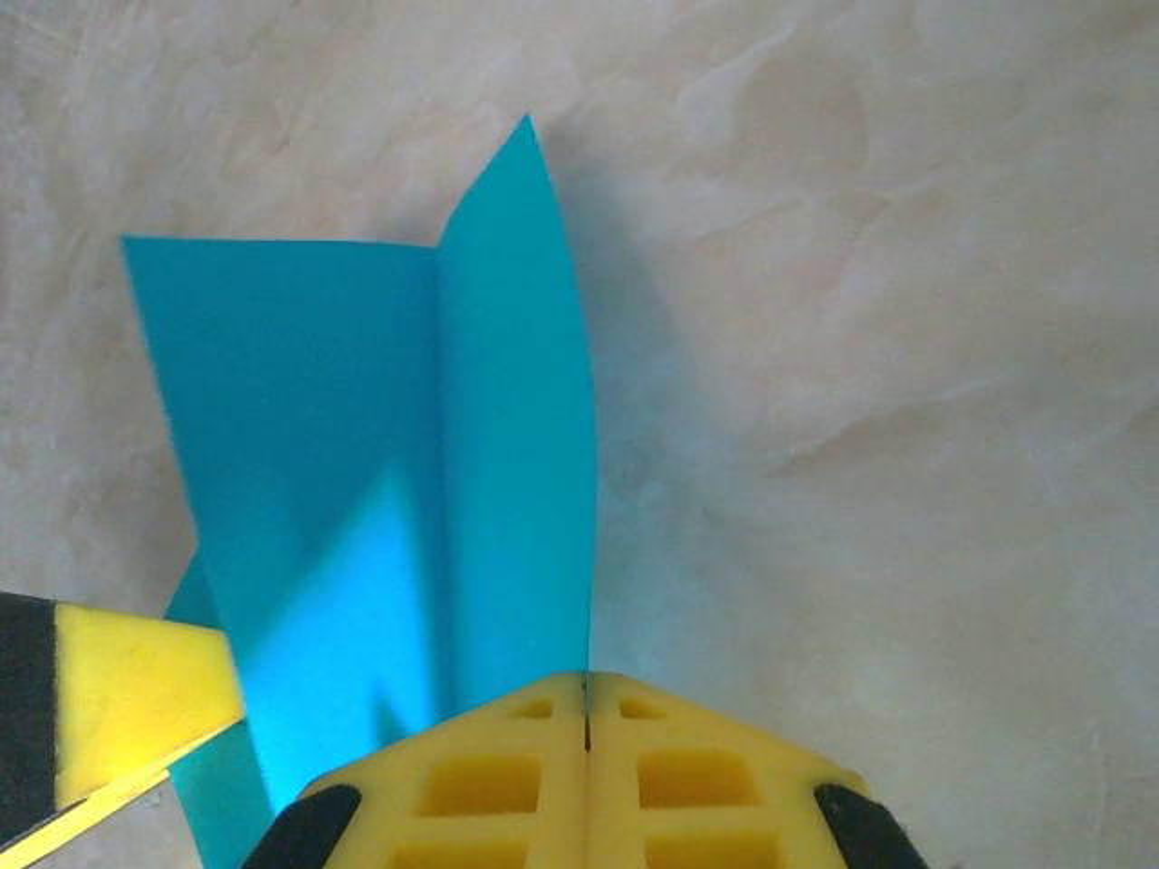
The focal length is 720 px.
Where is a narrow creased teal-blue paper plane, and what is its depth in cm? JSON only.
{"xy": [381, 411], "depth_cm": 13.3}
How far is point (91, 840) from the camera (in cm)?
20.3
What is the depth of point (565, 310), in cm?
11.7
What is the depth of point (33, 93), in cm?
32.9
